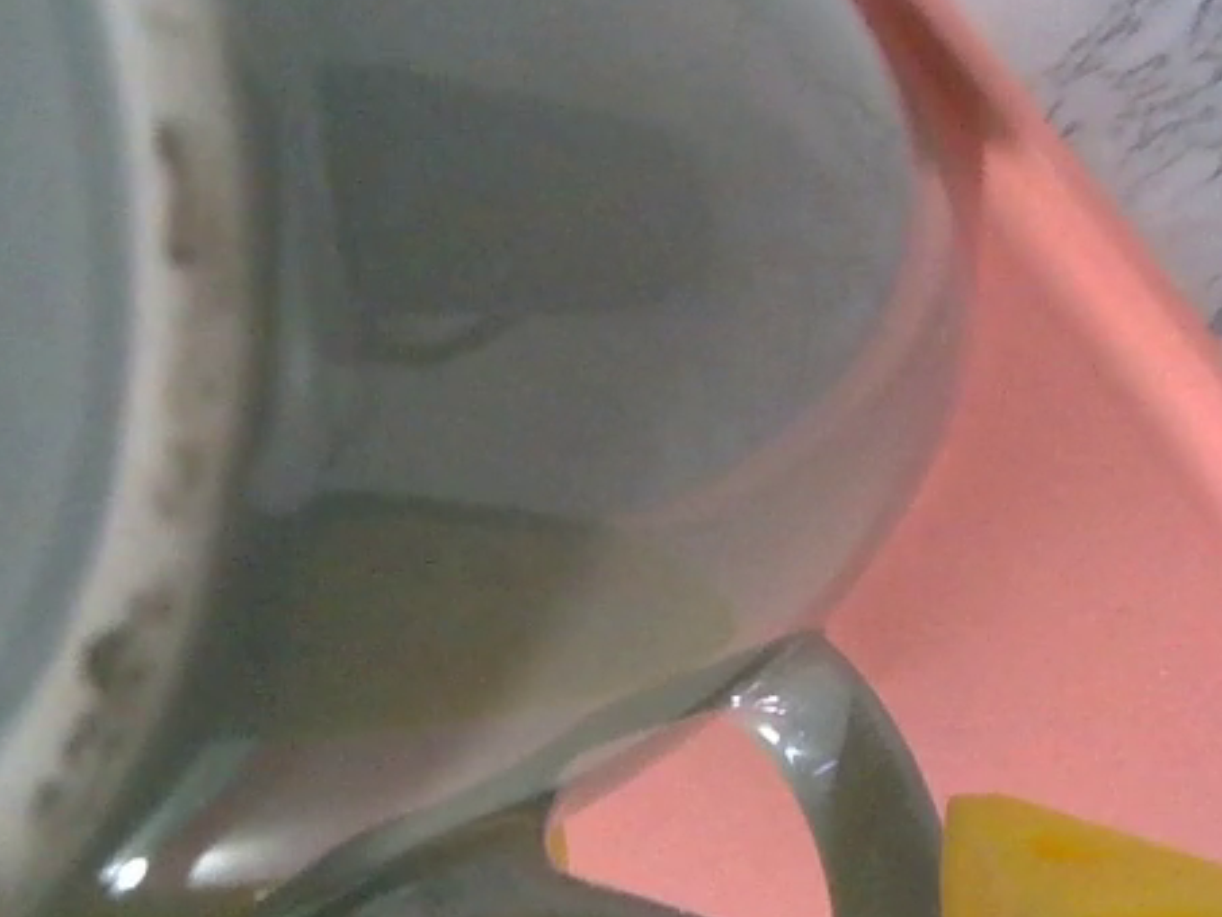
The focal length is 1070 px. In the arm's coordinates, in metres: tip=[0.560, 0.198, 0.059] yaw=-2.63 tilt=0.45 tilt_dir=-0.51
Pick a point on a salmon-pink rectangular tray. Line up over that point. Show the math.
Salmon-pink rectangular tray: pixel (1123, 621)
Going straight down, the gripper lands at: (756, 844)
Error right in the picture: about 0.033 m
Error up in the picture: about 0.015 m
Picture right, in the arm's axes = (cos(yaw), sin(yaw)) = (cos(-2.63), sin(-2.63)) = (-0.872, -0.490)
Picture up, in the arm's axes = (-sin(yaw), cos(yaw)) = (0.490, -0.872)
Move = error right * picture right + error up * picture up = 0.033 * (-0.872, -0.490) + 0.015 * (0.490, -0.872) = (-0.021, -0.029) m
Goal = tip + move = (0.560, 0.198) + (-0.021, -0.029) = (0.539, 0.169) m
Distance to move = sqrt((-0.021)^2 + (-0.029)^2) = 0.036 m
Already lined up (within 0.02 m)? 0.036 >= 0.02, so no
